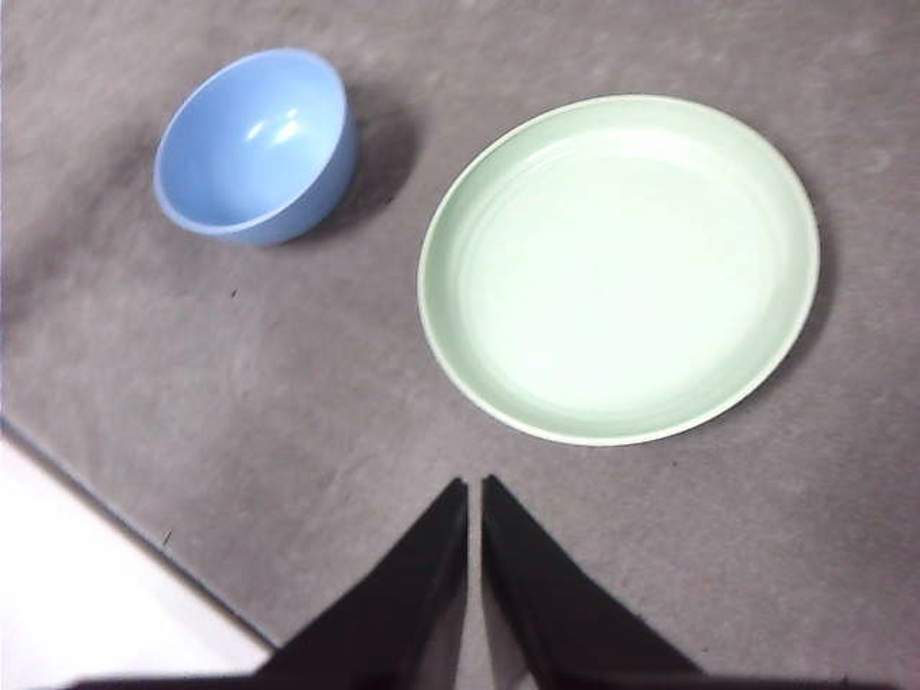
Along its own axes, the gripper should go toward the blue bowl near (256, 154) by 6.0in left and 1.2in up.
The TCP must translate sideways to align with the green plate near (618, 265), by 3.2in right.
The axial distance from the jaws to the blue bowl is 14.8in.
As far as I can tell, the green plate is 14.1in from the camera.
